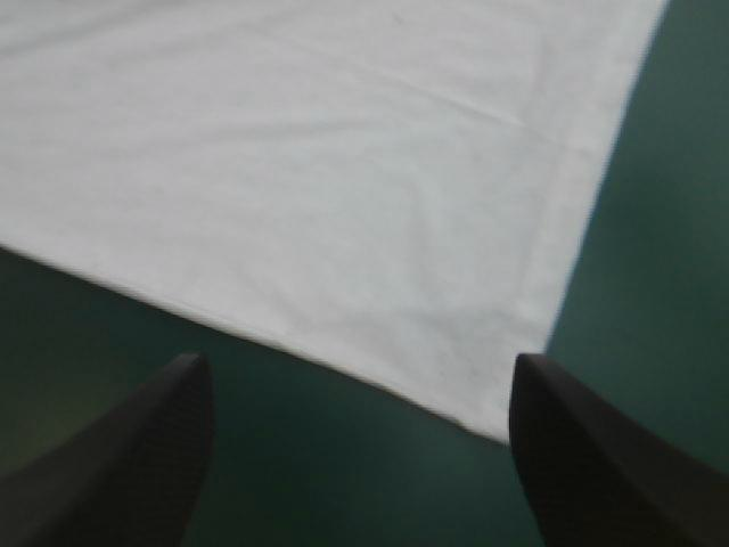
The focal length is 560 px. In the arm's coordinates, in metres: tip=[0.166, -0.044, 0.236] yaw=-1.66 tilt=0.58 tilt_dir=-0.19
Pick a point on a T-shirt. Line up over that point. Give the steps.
T-shirt: pixel (342, 182)
Where the gripper would land: (343, 380)
Gap right in the picture ≈ 0.002 m
Gap up in the picture ≈ 0.100 m
Picture right, in the arm's axes = (cos(yaw), sin(yaw)) = (cos(-1.66), sin(-1.66)) = (-0.089, -0.996)
Picture up, in the arm's axes = (-sin(yaw), cos(yaw)) = (0.996, -0.089)
Move = gap right × picture right + gap up × picture up = 0.002 × (-0.089, -0.996) + 0.100 × (0.996, -0.089) = (0.099, -0.011) m
Target = tip + move = (0.166, -0.044) + (0.099, -0.011) = (0.265, -0.055) m
Distance to move = √(0.099² + (-0.011)²) = 0.100 m
Lined up before the move (within 0.02 m)? 0.100 ≥ 0.02, so no
